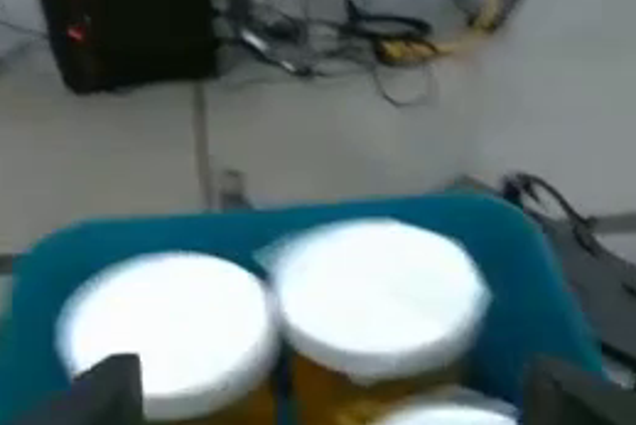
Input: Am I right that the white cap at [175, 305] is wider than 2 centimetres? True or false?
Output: True.
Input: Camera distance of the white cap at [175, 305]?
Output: Roughly 0.171 metres.
